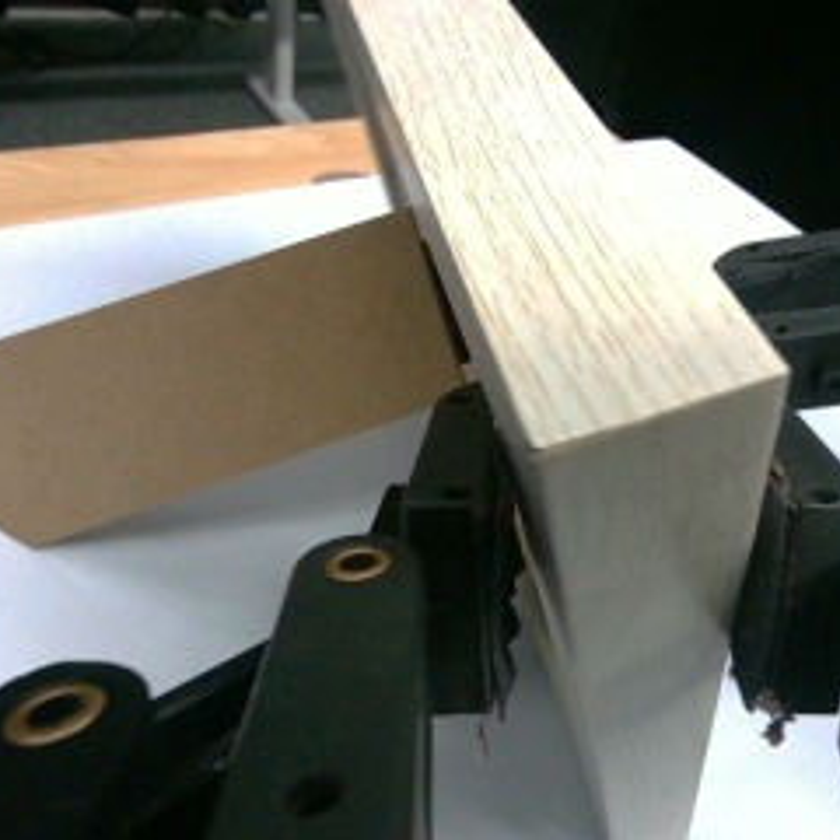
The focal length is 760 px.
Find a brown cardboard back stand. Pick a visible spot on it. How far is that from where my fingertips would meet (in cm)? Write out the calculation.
Where the fingertips would meet: at (604, 463), depth ≈ 11.2 cm
Brown cardboard back stand: at (180, 386), depth ≈ 20.3 cm
Forward = object depth - fingertip depth = 20.3 - 11.2 = 9.1 cm
Right of the fingertips ≈ -10.5 cm
Down from the fingertips ≈ -1.5 cm
Total distance = √(forward² + right² + down²) = √(9.1² + (-10.5)² + (-1.5)²) = 14.0 cm
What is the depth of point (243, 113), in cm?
167.7
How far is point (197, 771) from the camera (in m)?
0.06
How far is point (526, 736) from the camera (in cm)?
22.4
